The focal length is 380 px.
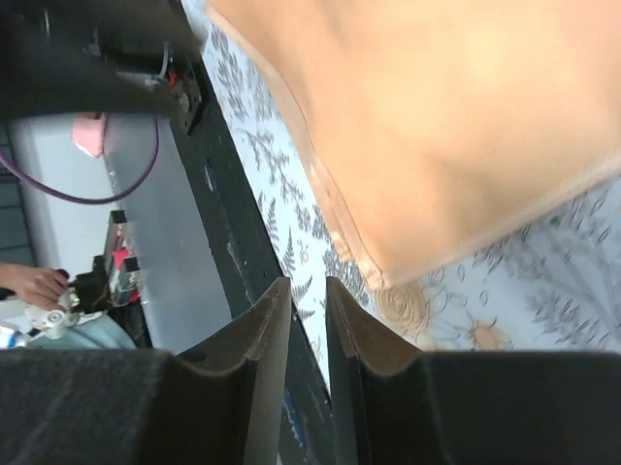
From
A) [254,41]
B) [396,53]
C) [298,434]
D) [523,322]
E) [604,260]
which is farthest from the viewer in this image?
[298,434]

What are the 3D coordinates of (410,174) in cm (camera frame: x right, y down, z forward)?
(5.2, -3.2, 19.7)

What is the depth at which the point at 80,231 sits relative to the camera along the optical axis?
2104 millimetres

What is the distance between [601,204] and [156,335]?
755 millimetres

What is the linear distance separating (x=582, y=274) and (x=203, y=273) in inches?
15.94

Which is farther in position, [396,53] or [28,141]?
[28,141]

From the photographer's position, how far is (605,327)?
142 mm

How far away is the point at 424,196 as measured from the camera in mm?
193

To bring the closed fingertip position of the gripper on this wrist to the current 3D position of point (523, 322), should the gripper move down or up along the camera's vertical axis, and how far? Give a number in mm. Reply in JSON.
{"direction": "down", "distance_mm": 19}

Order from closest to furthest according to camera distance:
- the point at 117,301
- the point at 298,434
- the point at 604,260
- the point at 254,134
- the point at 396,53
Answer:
the point at 604,260 < the point at 396,53 < the point at 254,134 < the point at 298,434 < the point at 117,301

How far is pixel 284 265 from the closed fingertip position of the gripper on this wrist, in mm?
170

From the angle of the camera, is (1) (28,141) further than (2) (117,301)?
Yes

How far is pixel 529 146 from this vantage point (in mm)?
150

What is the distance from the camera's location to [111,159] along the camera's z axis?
0.821m

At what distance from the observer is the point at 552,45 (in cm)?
13.8

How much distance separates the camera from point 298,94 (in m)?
0.264

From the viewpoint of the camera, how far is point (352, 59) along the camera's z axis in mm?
218

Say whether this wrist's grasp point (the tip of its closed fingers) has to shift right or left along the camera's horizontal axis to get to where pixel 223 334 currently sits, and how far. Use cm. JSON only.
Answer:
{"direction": "left", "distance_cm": 1.9}

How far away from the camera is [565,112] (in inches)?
5.46

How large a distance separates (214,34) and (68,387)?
0.381m

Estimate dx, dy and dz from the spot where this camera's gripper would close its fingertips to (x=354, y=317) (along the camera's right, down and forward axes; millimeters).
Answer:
(13, 2, -49)

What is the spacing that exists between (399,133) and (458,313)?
0.098 m

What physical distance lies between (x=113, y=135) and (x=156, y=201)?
286 millimetres

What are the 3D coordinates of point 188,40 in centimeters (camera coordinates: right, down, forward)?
(-4.3, -6.9, 13.3)

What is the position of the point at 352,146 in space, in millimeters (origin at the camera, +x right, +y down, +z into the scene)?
(25, -54, 230)
